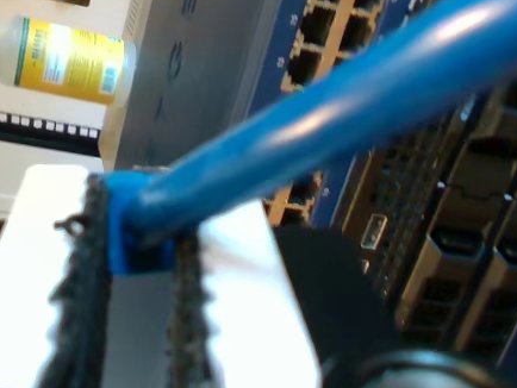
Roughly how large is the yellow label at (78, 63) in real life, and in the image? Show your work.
Physical size ≈ 9.7 cm
Edges: (21, 51), (121, 72)
Size in pixels = √((121 - 21)² + (72 - 51)²) = 102 px
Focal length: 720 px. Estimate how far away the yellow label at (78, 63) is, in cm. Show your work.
Depth = focal length × physical size / size in pixels = 720 × 9.7 / 102 = 68.5 cm
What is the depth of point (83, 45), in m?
0.695
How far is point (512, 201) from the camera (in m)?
0.268
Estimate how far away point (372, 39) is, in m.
0.242
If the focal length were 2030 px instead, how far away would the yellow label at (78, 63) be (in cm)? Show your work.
Depth = focal length × physical size / size in pixels = 2030 × 9.7 / 102 = 193.0 cm
